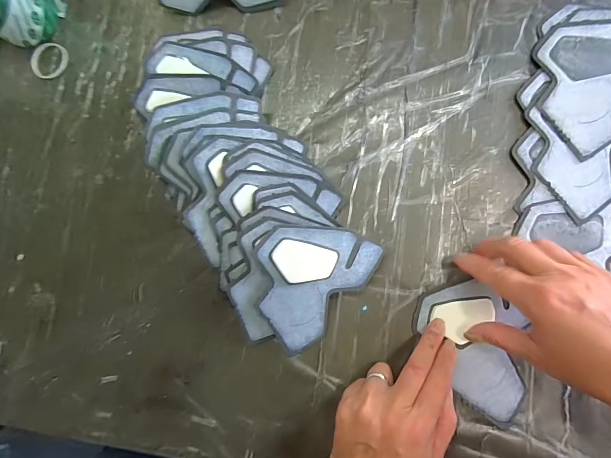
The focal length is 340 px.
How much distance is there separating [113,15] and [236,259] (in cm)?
32.8

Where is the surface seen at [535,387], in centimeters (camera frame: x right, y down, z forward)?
(19.7, 13.6, 27.7)

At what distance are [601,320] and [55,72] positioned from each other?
22.22 inches

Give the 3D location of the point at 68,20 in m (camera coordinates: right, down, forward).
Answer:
(-0.273, -0.242, 0.423)

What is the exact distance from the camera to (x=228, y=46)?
1.158 ft

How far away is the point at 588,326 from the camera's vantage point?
0.191 metres

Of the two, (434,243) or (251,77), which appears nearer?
(434,243)

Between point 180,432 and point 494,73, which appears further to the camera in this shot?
point 180,432

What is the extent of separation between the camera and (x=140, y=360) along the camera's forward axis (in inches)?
14.14

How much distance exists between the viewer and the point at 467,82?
31.2cm

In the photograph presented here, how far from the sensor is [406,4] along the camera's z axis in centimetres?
33.4

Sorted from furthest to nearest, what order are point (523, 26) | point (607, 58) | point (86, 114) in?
point (86, 114) → point (523, 26) → point (607, 58)

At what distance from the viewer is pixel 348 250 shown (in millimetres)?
301

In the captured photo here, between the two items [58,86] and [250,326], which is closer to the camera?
[250,326]

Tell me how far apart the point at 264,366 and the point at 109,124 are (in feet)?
1.026

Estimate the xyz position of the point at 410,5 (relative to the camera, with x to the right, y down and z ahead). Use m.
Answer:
(0.106, -0.222, 0.333)

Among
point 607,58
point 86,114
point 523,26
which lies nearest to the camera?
point 607,58

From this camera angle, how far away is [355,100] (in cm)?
33.5

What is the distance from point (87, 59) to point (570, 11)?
1.644 ft

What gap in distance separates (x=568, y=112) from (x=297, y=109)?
250mm

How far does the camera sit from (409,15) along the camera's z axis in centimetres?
33.2

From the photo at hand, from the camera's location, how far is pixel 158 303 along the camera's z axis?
364 millimetres

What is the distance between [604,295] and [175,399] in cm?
36.6
